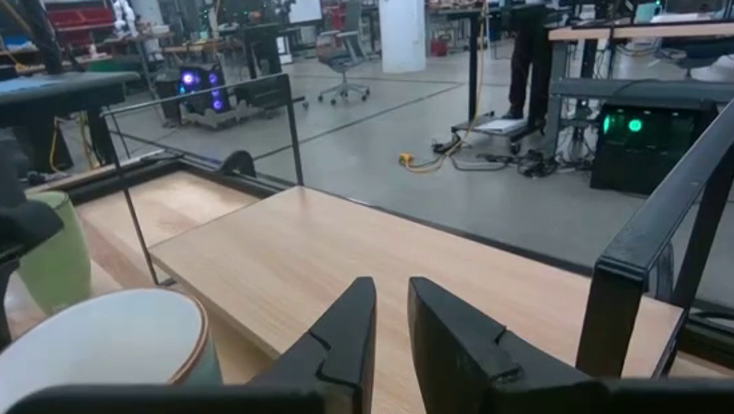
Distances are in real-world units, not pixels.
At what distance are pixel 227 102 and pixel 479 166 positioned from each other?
2762mm

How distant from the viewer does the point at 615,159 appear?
2.418m

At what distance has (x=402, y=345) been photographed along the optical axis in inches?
10.47

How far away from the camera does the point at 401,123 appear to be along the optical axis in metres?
3.871

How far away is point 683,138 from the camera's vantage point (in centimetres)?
219.7

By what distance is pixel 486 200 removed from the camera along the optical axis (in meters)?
2.448

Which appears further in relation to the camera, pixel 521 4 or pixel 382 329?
pixel 521 4

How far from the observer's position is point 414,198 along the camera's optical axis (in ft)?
8.397

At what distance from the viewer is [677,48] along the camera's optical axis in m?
2.460

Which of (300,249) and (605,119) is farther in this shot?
(605,119)

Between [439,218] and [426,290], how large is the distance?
2251 millimetres

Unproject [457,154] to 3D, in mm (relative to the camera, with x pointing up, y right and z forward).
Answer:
(378, 644, 3165)

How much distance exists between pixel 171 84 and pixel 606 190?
4021 millimetres

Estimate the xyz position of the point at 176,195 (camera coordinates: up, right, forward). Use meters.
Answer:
(0.018, -0.297, 0.663)

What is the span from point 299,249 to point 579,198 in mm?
2340

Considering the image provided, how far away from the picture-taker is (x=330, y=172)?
300.6cm

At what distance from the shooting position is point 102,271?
1.504 ft

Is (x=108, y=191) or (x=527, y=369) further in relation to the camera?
(x=108, y=191)

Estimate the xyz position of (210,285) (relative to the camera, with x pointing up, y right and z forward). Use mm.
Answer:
(-63, -127, 344)

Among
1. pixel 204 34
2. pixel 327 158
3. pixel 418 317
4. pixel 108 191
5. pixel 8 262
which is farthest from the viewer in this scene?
pixel 204 34

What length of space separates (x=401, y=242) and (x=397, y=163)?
270.7 centimetres

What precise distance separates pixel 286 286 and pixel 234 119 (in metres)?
4.402

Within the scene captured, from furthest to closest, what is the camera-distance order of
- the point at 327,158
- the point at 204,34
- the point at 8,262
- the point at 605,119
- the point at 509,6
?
the point at 204,34
the point at 327,158
the point at 509,6
the point at 605,119
the point at 8,262
